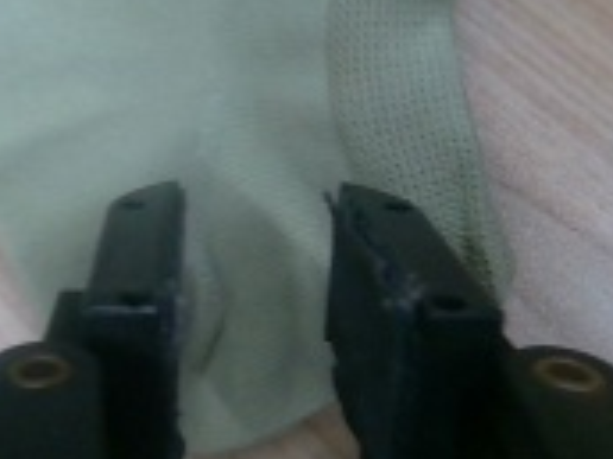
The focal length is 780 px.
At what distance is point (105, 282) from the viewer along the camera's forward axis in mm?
75

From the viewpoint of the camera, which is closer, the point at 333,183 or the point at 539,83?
the point at 333,183

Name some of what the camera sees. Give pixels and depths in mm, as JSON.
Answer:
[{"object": "sock", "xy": [140, 5], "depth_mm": 115}, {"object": "cuff", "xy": [404, 40], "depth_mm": 110}]

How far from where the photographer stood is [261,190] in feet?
0.344

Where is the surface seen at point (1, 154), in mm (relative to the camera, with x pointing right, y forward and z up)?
(-45, 109, 11)

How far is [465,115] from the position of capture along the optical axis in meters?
0.121

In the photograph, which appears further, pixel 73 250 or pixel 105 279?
pixel 73 250

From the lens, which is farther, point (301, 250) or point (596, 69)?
point (596, 69)

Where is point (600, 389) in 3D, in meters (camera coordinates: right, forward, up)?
(0.025, 0.074, -0.014)

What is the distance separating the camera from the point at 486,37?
0.138 m

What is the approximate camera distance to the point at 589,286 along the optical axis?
5.25 inches

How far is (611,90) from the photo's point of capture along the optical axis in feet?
0.456

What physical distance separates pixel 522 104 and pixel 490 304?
0.224ft

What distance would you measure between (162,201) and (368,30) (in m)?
0.038

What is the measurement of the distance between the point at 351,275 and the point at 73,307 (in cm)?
3.2

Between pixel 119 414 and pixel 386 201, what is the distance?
0.042 m

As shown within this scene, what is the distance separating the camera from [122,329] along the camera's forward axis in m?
0.071

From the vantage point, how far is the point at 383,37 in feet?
0.357
